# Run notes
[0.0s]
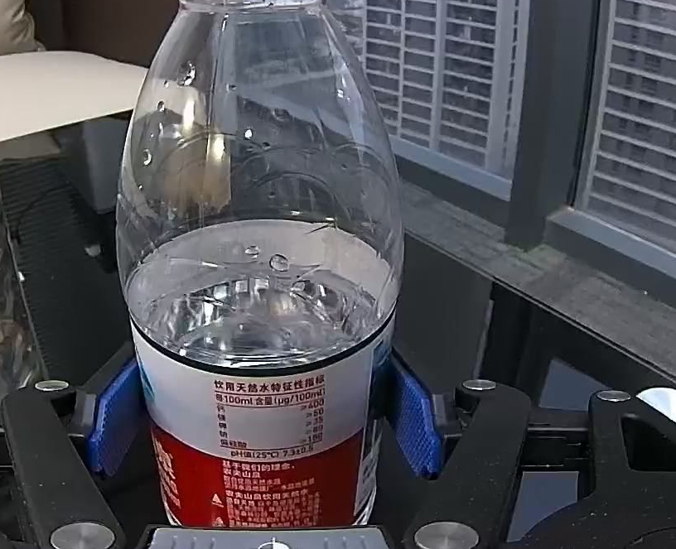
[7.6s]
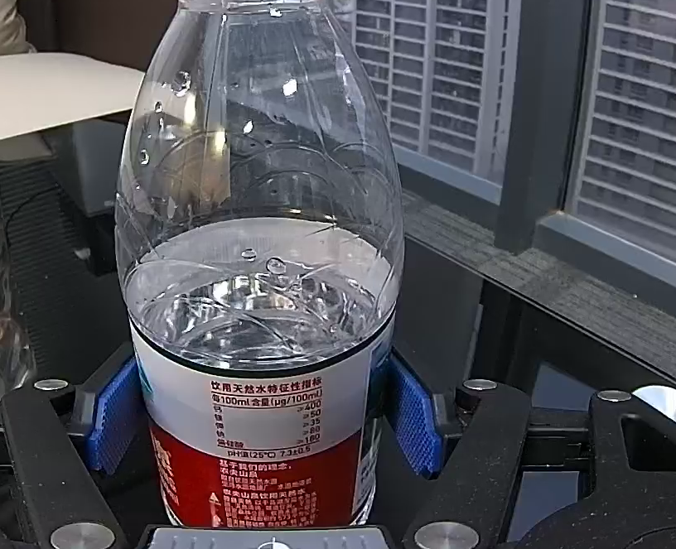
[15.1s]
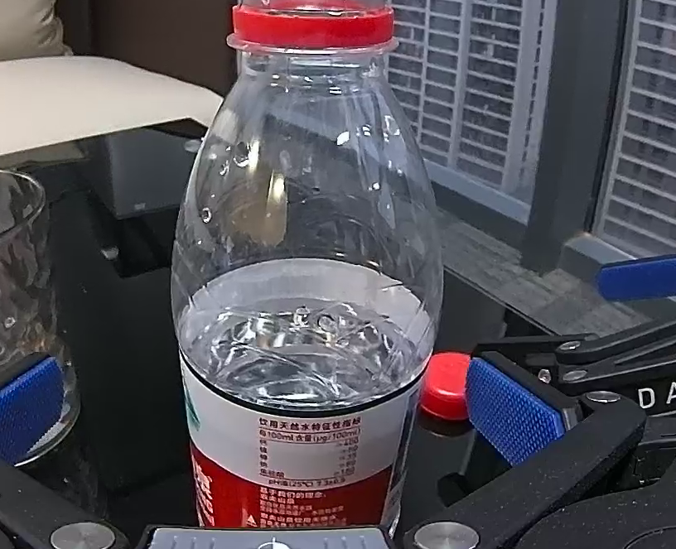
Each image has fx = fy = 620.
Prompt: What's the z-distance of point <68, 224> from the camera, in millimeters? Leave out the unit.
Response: 403

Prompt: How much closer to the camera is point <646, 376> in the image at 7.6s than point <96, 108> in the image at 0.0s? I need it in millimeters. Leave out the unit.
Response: 510

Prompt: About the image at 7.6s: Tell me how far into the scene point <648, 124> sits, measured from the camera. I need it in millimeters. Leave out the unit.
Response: 1064

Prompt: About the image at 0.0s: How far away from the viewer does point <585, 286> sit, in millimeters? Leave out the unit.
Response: 1148

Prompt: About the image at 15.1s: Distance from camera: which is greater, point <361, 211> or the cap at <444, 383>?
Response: cap at <444, 383>

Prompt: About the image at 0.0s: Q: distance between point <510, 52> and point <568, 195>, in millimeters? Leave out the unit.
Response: 323

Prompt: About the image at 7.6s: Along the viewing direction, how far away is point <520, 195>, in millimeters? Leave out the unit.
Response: 1209

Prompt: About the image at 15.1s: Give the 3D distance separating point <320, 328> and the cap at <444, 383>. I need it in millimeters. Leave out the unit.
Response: 150

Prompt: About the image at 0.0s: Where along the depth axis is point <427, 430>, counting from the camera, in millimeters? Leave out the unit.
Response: 109

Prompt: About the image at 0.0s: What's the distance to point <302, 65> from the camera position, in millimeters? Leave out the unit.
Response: 101

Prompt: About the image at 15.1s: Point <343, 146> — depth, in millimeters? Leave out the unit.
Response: 119

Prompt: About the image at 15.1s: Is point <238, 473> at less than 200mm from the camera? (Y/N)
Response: Y.

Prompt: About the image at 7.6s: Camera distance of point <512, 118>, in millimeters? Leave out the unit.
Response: 1152

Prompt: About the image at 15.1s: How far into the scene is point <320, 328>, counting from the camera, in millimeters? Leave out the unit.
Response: 124

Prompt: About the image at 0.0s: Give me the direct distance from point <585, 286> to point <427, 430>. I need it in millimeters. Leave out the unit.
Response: 1139

